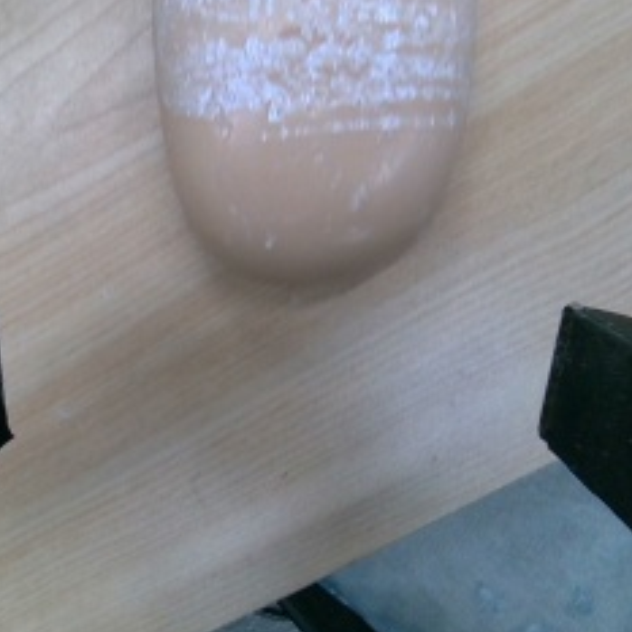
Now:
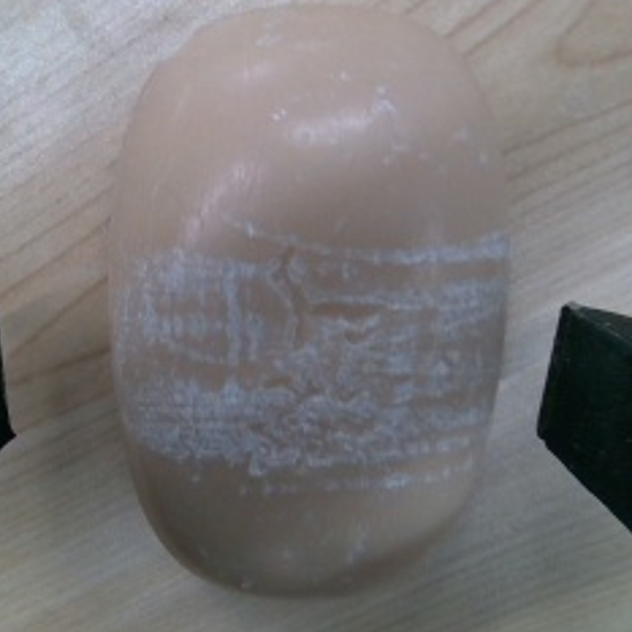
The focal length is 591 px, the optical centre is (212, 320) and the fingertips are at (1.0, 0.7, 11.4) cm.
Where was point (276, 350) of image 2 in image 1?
[288, 3]
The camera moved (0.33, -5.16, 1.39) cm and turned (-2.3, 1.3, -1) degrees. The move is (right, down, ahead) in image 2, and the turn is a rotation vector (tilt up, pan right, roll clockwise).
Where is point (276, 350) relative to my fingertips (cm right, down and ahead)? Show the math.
In image 1: (288, 3)
Lens distortion: small
Corrected for the turn = (288, 3) rotated by (2.3, -1.3, 1) degrees = (282, -26)
Shift in y = -26 − 350 = -376 px
Pixels from centre = -26 − 320 = -346 px
Depth = (focal length × move down − pixels from centre × move ahead) / shift = (591 × (-5.16) − (-346) × 1.39) / (-376) = (-3049.56 − (-480.94)) / (-376) = -2568.62 / (-376) = 6.8 cm
Right of the camera = (x − centre x) × depth / focal length = (276 − 212) × 6.8 / 591 = 0.7 cm
Down from the camera = (y − centre y) × depth / focal length = (350 − 320) × 6.8 / 591 = 0.3 cm
From the fingertips = (right, down, depth) − fingertips = (0.7, 0.3, 6.8) − (1.0, 0.7, 11.4) = (-0.3, -0.4, -4.6) cm
If I closed now, would that point be between the fingertips? maybe
